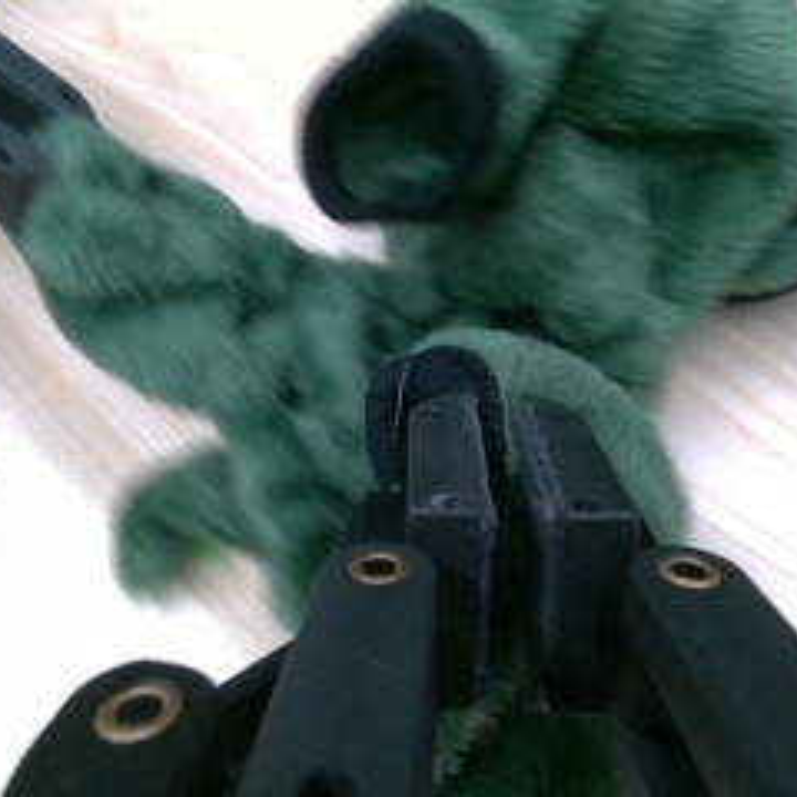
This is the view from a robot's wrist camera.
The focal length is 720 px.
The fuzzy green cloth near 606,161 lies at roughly 13 cm from the camera.
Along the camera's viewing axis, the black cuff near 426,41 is 10 cm out.
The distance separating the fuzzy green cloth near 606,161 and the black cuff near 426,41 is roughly 4 cm.
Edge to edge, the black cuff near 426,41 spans 3 cm.
